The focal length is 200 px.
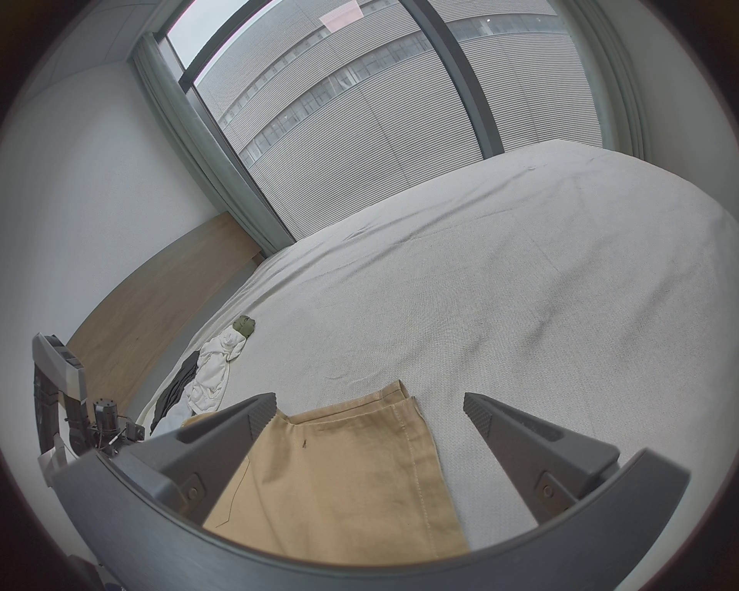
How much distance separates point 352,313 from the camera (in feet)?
1.07

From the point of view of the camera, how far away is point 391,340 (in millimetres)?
240

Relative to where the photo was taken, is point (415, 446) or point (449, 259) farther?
point (449, 259)

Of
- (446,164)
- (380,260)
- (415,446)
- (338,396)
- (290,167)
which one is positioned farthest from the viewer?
(290,167)

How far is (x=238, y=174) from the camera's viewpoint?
1001 mm

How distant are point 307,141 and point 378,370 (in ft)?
4.17

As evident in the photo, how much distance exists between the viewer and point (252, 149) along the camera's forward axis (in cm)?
100.5

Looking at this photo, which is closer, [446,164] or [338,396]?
[338,396]

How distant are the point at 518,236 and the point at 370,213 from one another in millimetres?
679

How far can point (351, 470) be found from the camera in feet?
0.46

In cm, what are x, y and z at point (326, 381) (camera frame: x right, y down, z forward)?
(-5.4, 10.8, 24.0)

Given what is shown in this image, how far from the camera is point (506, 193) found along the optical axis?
37.7 cm

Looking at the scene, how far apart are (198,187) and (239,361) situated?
1.47 metres

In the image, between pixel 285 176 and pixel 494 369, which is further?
pixel 285 176

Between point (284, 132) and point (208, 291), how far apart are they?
3.362 feet

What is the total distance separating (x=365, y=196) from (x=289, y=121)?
2.130ft

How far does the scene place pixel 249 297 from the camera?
2.556 feet

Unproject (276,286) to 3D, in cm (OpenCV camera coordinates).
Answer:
(-31.5, -3.7, 64.7)

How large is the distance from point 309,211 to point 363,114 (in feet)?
2.17

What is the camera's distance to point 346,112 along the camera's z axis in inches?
32.27

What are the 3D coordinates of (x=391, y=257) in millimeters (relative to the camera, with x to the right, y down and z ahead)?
(47, -80, 403)

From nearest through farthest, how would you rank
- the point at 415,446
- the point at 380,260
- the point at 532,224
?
1. the point at 415,446
2. the point at 532,224
3. the point at 380,260

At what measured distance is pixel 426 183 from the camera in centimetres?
80.9
